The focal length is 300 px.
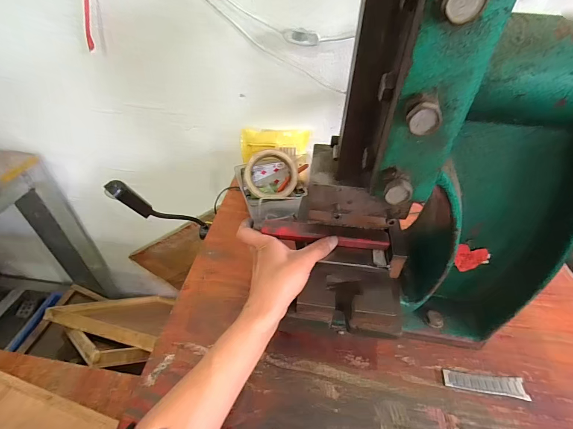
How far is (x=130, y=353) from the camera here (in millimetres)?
629

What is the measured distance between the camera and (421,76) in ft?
0.558

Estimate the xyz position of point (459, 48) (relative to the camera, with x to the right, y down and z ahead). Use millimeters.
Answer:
(91, -87, 158)

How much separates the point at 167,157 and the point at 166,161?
1.3 centimetres

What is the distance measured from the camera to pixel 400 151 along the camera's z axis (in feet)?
0.662

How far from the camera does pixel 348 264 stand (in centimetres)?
34.5

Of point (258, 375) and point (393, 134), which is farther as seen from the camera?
point (258, 375)

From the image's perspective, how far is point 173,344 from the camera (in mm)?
384

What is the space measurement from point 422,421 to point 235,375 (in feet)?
0.706

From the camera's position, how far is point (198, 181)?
756 millimetres

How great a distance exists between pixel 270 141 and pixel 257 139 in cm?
2.8

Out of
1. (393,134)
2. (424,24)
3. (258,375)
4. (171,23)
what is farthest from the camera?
(171,23)

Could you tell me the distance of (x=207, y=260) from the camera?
48.5 cm

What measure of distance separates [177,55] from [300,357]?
21.94 inches

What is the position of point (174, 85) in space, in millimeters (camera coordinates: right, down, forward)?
(-223, -257, 601)

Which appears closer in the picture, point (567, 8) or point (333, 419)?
point (333, 419)

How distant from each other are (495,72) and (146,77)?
59.7 centimetres

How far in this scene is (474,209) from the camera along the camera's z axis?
320 mm

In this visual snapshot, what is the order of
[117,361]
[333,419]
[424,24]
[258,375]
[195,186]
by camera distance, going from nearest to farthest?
1. [424,24]
2. [333,419]
3. [258,375]
4. [117,361]
5. [195,186]

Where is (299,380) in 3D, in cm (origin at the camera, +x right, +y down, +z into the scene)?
(1.5, 19.5, 35.4)

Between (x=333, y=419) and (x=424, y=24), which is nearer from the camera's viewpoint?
(x=424, y=24)

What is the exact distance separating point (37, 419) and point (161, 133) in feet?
1.874

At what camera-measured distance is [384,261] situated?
1.144ft
